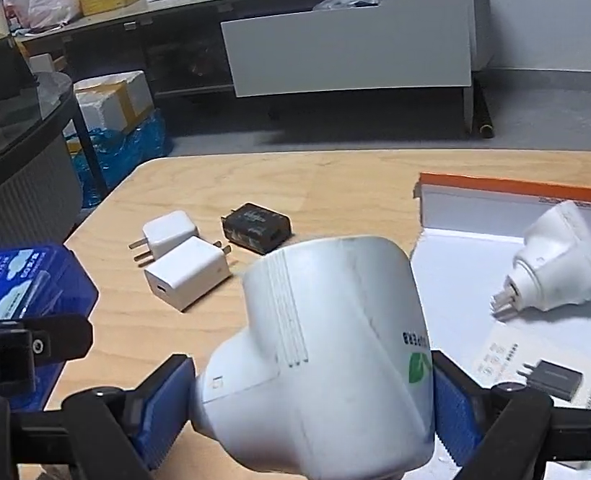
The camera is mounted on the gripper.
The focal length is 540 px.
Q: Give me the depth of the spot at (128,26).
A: ~140.4 cm.
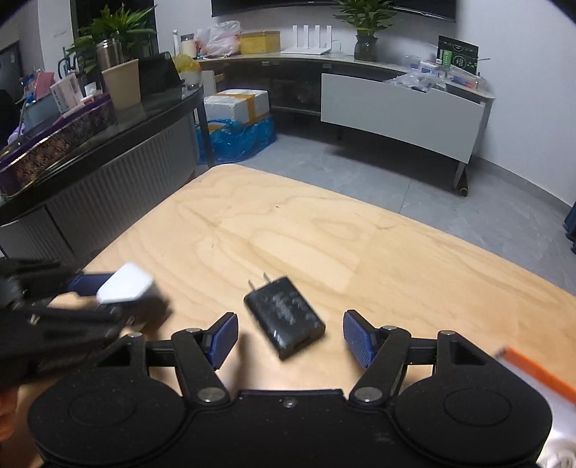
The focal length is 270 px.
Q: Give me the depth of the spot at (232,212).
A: ~26.0 cm.
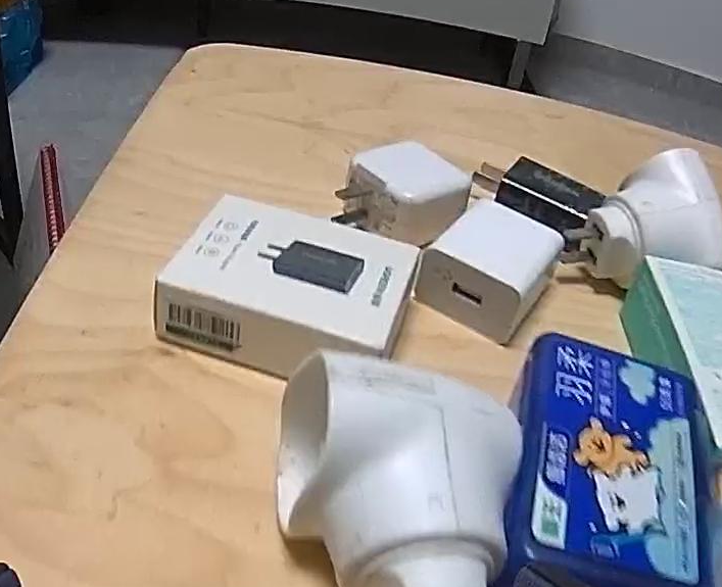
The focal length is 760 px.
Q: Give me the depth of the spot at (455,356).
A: ~26.6 cm.
